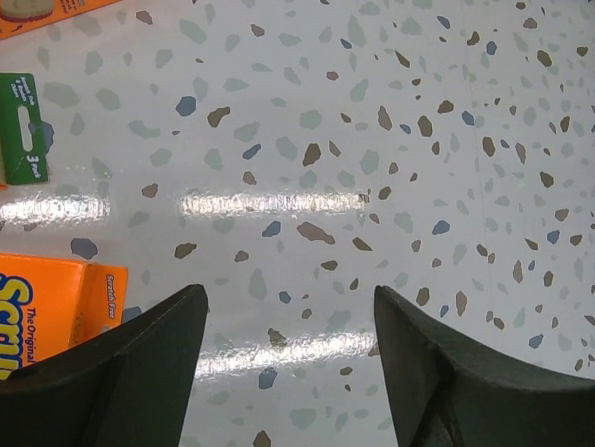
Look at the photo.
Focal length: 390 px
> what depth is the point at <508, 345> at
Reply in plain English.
Seen from the camera, the point at <508, 345> lies at a depth of 33.9 centimeters.
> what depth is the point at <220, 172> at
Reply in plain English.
Seen from the camera, the point at <220, 172> lies at a depth of 27.3 centimeters.
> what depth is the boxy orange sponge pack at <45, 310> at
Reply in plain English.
Seen from the camera, the boxy orange sponge pack at <45, 310> lies at a depth of 19.6 centimeters.
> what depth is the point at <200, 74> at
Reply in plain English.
Seen from the camera, the point at <200, 74> lies at a depth of 27.6 centimeters.
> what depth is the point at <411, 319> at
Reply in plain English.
Seen from the camera, the point at <411, 319> lies at a depth of 10.3 centimeters.
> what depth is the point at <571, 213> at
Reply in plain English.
Seen from the camera, the point at <571, 213> lies at a depth of 38.1 centimeters.
